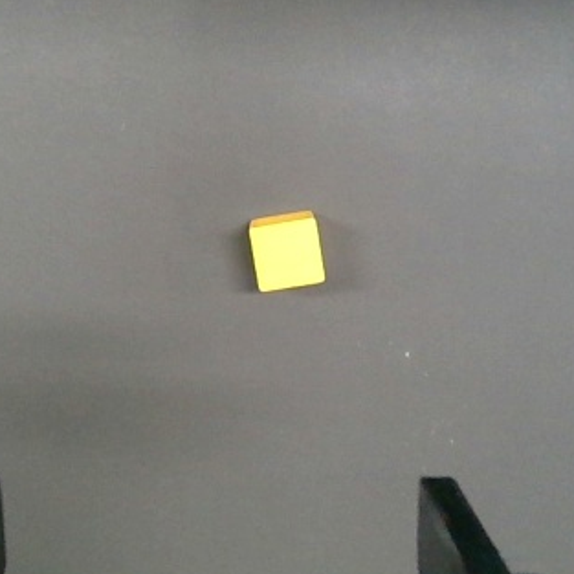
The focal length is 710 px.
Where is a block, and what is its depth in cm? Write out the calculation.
Position in the image: (287, 253)
Edges: (280, 216), (293, 286)
Size in pixels = sqrt((293 - 280)^2 + (286 - 216)^2) = 71 px
True size ≈ 5.4 cm
Distance = focal length * true size / size in pixels = 710 * 5.4 / 71 = 54.0 cm
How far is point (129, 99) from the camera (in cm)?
56.6
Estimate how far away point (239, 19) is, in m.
0.554
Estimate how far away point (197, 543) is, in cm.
63.0
